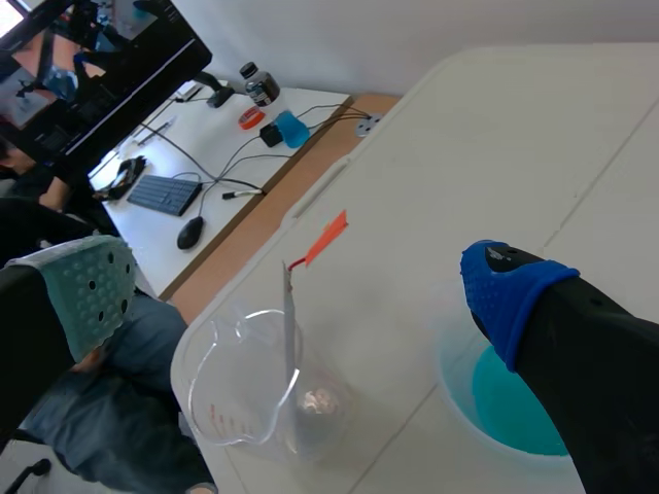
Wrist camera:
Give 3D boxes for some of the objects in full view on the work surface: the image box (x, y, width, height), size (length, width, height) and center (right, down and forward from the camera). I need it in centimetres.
- clear plastic measuring cup: [188, 310, 164, 151], [9.4, 8.9, 9.3], [-3.7, 10.5, 29.5] cm

